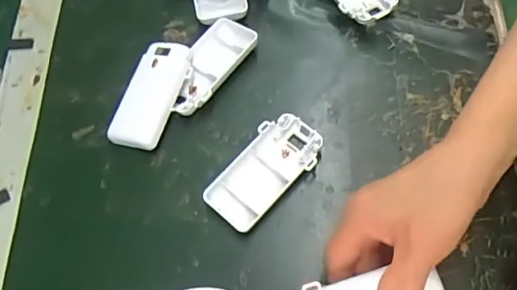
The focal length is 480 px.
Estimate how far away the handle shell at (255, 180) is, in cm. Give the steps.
Edges: (217, 214), (307, 125)
True span: about 9.6 cm
Apparent span = sqrt((307 - 217)^2 + (214 - 125)^2) = 127 px
Distance from the camera = focal length * true span / apparent span = 480 * 9.6 / 127 = 36.3 cm
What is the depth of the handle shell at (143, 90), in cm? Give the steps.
Edges: (174, 43), (129, 147)
True span: about 9.2 cm
Apparent span = sqrt((174 - 129)^2 + (147 - 43)^2) = 113 px
Distance from the camera = focal length * true span / apparent span = 480 * 9.2 / 113 = 39.1 cm
